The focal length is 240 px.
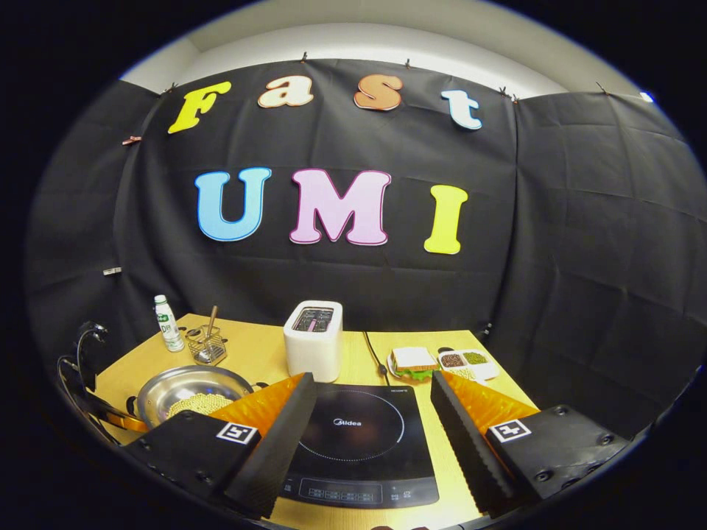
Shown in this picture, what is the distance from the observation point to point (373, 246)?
0.908 m

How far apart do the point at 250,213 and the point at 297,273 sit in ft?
1.057

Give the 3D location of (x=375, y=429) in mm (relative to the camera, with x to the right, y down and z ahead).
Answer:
(32, 324, 319)

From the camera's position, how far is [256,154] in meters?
0.788

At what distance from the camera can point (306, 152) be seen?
2.684 feet

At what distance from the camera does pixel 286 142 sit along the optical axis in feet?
2.612

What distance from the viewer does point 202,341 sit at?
0.492 meters

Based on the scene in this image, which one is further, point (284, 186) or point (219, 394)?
point (284, 186)

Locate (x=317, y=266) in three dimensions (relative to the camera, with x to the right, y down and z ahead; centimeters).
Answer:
(-13.7, 0.5, 90.8)

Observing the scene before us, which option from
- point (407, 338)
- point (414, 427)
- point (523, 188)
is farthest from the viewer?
point (523, 188)

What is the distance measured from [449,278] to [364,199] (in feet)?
1.676

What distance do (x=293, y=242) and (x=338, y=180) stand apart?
0.315m

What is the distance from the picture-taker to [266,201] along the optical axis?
83.8cm

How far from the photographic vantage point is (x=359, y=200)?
34.32 inches

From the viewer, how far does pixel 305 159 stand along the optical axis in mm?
823

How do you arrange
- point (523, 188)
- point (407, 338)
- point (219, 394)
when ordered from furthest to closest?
1. point (523, 188)
2. point (407, 338)
3. point (219, 394)

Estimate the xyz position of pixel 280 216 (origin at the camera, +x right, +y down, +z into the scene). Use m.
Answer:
(-0.277, -0.207, 0.860)

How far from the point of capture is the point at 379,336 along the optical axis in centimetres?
78.3

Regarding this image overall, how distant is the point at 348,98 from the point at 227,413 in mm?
1138

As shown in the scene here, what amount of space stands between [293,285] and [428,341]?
1.830 feet

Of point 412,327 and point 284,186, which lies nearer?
point 284,186

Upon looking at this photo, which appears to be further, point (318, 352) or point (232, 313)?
point (232, 313)

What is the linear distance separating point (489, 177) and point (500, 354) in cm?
96.6
